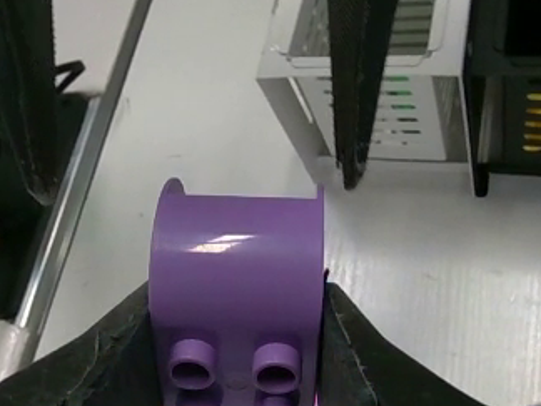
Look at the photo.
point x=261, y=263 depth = 12 cm
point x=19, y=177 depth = 48 cm
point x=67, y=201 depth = 52 cm
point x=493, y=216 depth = 42 cm
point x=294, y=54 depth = 36 cm
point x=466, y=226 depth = 42 cm
